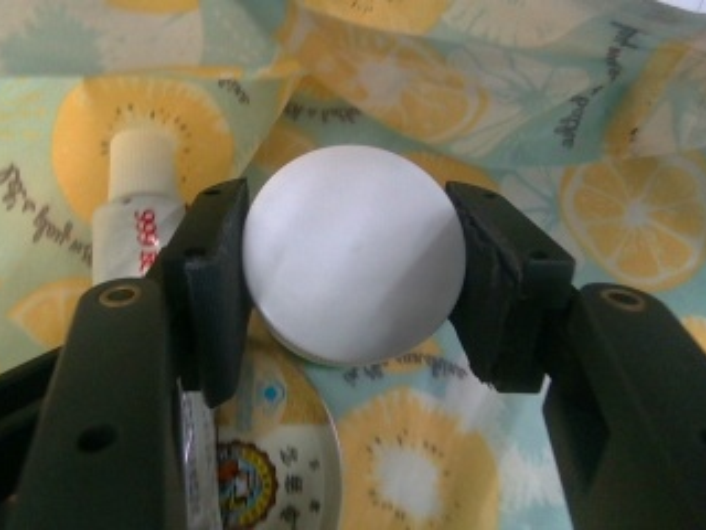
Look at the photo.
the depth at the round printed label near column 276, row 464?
Approximately 4.1 inches
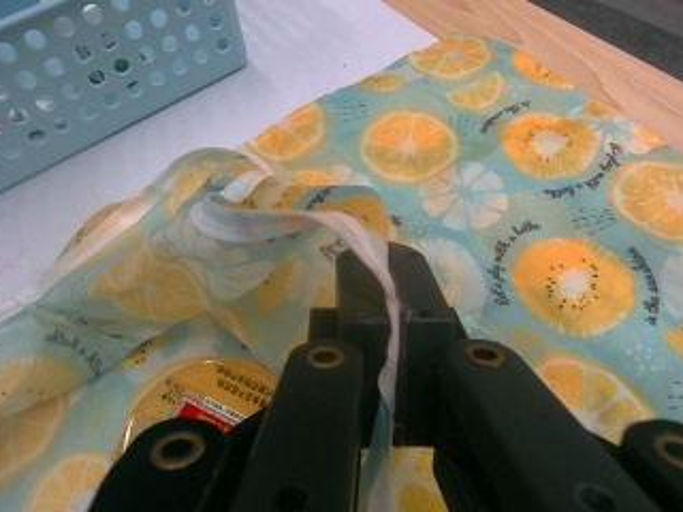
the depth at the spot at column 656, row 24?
Approximately 48.3 inches
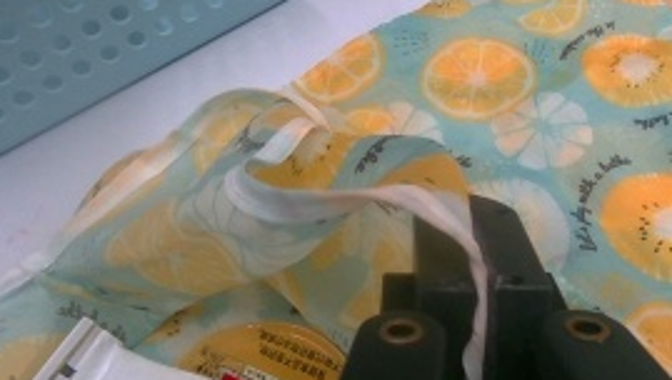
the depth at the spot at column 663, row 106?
Approximately 8.2 inches
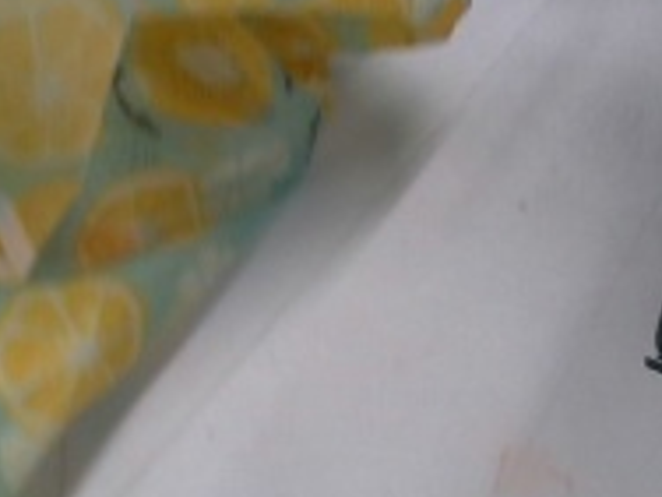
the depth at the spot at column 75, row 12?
Approximately 7.8 inches
